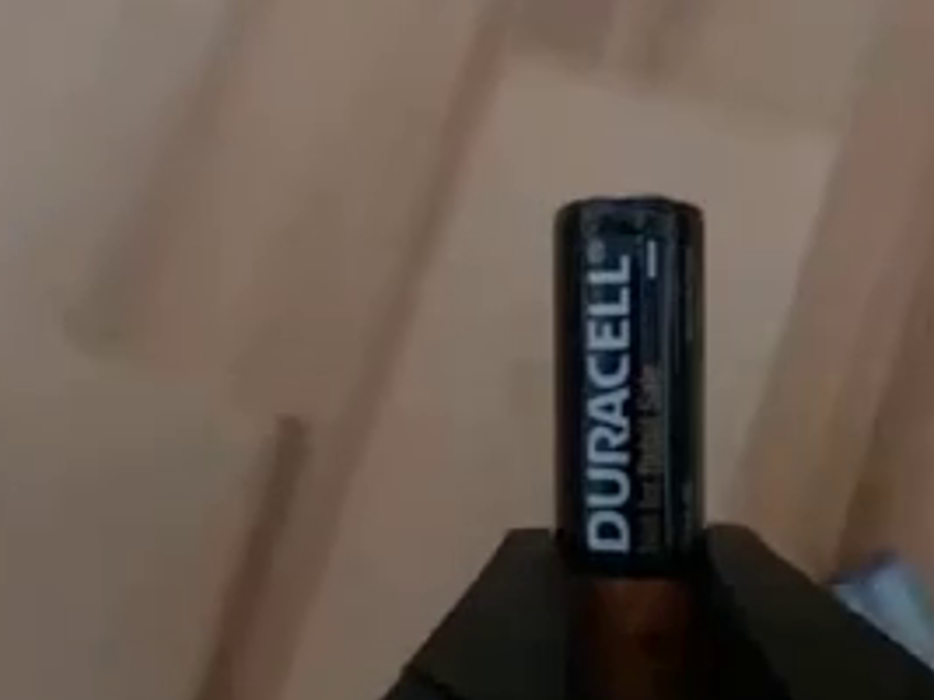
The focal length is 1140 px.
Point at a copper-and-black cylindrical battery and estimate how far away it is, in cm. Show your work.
Position in the image: (631, 239)
Edges: (557, 469), (701, 469)
Span in the image = 701 - 557 = 144 px
Real span ~ 1.2 cm
Distance from the camera = focal length * real span / span in the image = 1140 * 1.2 / 144 = 9.5 cm
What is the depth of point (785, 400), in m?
0.129
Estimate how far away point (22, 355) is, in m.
0.138
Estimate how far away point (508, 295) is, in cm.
13.3
